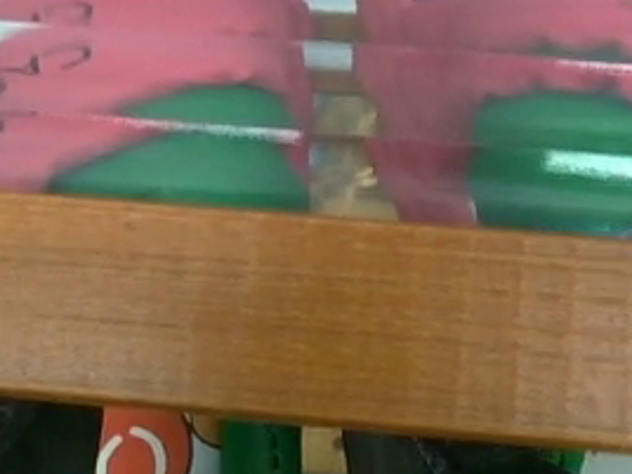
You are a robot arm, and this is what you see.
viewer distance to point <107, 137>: 10.7 cm
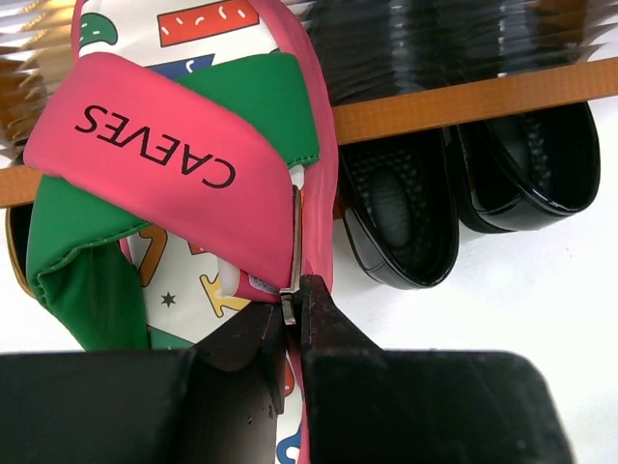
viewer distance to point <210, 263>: 16.3 cm
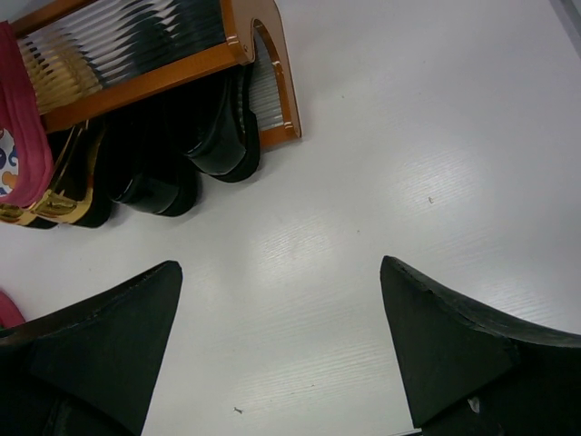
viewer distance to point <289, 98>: 43.9 cm
